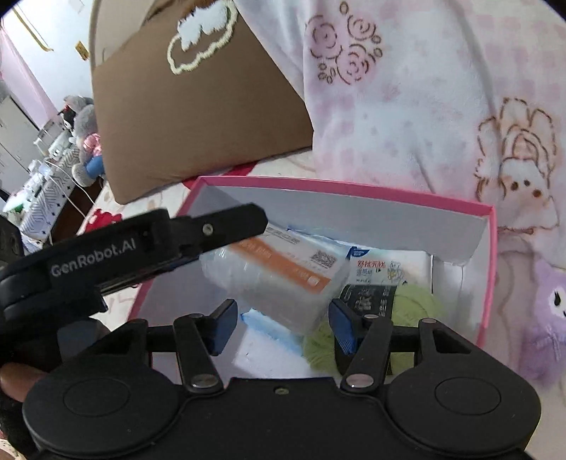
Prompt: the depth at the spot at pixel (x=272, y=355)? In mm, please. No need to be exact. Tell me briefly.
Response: The camera is 264 mm from the spot at pixel (x=272, y=355).

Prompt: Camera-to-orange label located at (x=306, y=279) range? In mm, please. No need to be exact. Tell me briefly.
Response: Estimated at 129 mm.

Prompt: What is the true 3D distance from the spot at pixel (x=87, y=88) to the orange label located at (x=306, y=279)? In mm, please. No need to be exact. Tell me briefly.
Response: Approximately 1275 mm.

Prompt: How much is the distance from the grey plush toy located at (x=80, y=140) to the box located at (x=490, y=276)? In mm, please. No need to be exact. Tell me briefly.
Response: It comes to 1312 mm.

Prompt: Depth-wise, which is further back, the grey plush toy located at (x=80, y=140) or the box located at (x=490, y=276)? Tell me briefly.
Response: It would be the grey plush toy.

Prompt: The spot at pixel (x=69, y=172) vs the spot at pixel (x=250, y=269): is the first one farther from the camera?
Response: Yes

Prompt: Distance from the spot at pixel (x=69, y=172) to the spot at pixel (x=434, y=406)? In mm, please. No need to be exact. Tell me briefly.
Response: Best guess: 1383 mm.

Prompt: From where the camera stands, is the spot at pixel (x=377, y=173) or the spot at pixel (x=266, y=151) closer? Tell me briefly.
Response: The closer one is the spot at pixel (x=377, y=173).

